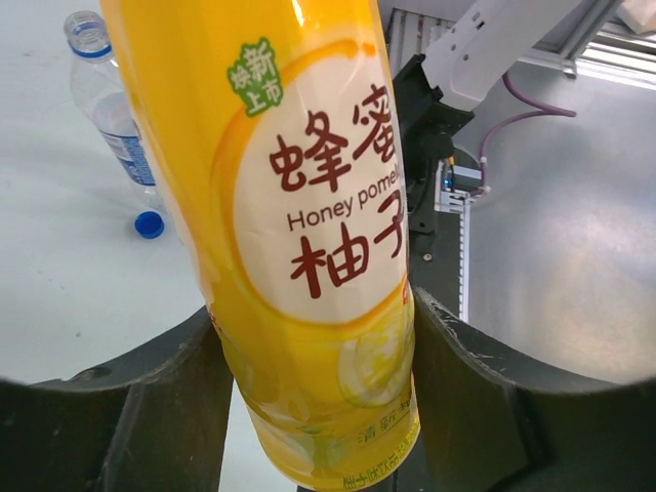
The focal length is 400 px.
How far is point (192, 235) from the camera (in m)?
0.087
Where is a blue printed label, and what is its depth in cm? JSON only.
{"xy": [126, 148], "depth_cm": 35.6}
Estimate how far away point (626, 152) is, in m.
0.593
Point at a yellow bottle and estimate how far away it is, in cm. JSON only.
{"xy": [262, 103], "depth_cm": 7.1}
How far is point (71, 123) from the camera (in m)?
0.506
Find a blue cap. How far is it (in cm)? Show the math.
Position in the image: (149, 224)
Edges: (139, 214), (160, 235)
Span in pixels = √((160 − 139)² + (235 − 214)²) = 30 px
Real span ≈ 3.3 cm
Depth = focal length × real span / span in pixels = 400 × 3.3 / 30 = 44.0 cm
